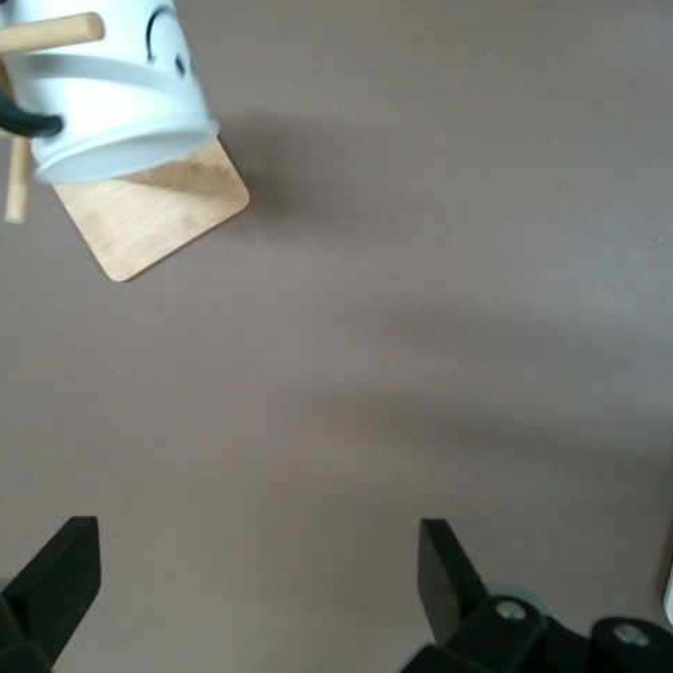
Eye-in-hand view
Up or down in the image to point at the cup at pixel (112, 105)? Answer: up
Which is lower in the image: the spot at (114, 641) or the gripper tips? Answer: the spot at (114, 641)
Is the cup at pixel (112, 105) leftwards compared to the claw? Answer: yes
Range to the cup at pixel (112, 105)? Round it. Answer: 24 cm
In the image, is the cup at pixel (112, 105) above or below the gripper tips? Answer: above
